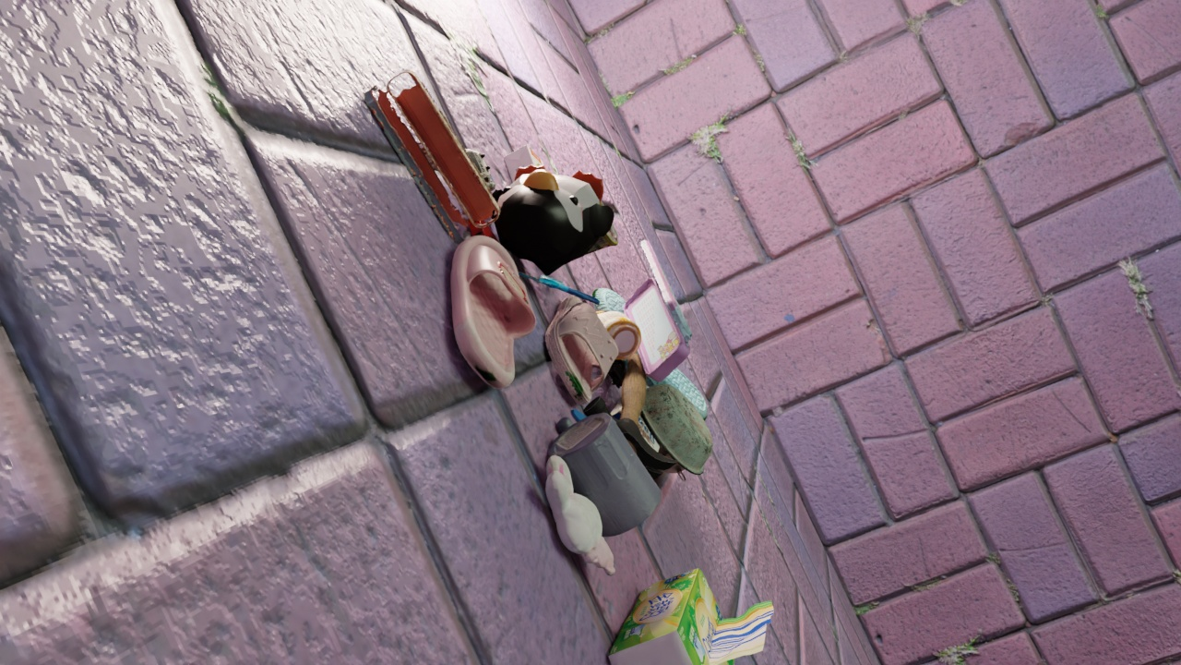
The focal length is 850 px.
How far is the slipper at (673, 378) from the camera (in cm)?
136.6
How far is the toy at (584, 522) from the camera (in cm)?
83.1
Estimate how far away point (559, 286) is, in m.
1.100
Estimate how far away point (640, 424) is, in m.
1.169
